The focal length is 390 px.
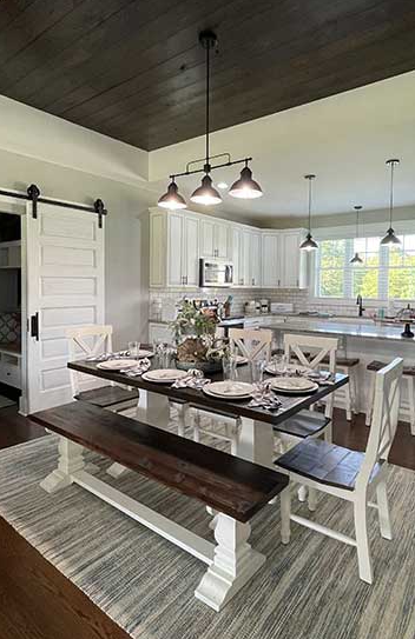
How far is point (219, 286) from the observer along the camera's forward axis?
20.8ft

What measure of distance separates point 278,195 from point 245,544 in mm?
4990

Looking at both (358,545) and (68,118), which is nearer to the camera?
(358,545)

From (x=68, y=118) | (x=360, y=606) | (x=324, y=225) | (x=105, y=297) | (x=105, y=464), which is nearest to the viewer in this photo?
(x=360, y=606)

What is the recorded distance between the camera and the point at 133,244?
207 inches

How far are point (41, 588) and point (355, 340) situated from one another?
3.74 meters

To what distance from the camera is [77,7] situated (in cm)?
218

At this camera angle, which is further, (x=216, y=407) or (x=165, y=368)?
(x=165, y=368)

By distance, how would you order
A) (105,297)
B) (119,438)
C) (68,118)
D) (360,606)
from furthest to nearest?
(105,297) → (68,118) → (119,438) → (360,606)

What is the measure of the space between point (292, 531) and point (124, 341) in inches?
136

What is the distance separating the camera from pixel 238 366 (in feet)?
9.71

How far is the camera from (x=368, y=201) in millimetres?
5987

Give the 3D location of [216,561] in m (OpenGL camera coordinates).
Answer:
(0.05, -1.17, -1.96)

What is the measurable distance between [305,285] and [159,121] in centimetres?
442

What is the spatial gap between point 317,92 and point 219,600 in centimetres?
356

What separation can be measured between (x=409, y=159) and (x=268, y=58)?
7.25ft

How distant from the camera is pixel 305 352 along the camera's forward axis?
15.7 ft

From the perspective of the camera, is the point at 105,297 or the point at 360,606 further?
the point at 105,297

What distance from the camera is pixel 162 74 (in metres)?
2.93

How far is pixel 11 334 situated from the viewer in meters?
5.67

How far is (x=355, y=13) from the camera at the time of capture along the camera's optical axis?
2112 mm

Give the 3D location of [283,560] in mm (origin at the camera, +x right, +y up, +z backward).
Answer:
(411, -1280, -2126)

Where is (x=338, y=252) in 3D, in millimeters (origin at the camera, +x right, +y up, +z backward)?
(2537, 1312, -7221)
